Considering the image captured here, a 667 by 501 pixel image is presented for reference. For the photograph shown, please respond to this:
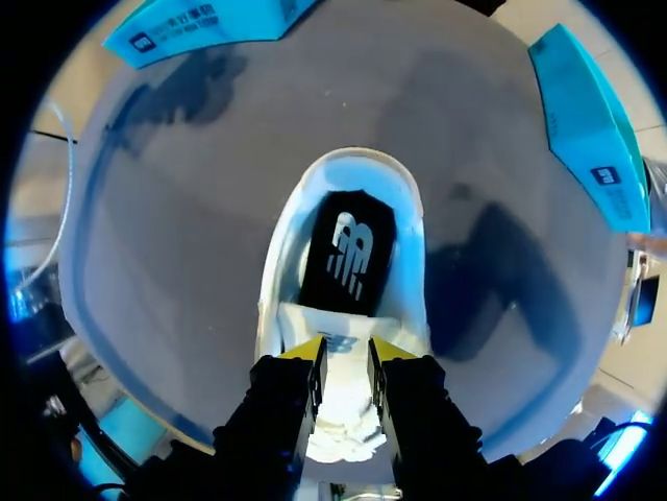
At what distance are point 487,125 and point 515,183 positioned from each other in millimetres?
77

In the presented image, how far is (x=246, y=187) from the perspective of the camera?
18.5 cm

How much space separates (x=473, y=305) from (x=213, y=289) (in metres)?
0.276

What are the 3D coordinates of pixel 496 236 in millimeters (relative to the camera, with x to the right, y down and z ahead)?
(163, -22, 202)

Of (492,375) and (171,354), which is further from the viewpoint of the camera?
(492,375)

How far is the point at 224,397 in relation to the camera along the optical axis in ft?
0.673

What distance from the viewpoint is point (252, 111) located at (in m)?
0.176

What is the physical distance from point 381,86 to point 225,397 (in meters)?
0.409

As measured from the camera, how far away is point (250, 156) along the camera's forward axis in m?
0.182

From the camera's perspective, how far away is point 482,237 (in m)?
0.201

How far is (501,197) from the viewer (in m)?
0.198

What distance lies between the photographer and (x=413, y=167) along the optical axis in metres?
0.190

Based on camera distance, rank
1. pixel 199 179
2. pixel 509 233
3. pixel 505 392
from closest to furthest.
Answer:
pixel 199 179 → pixel 509 233 → pixel 505 392

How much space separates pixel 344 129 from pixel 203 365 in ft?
1.004

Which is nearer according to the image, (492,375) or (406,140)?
(406,140)

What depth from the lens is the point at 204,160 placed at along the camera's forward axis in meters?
0.179

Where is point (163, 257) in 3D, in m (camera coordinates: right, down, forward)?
(-0.213, 0.001, 0.186)

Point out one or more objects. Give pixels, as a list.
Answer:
- white tongue (344, 363)
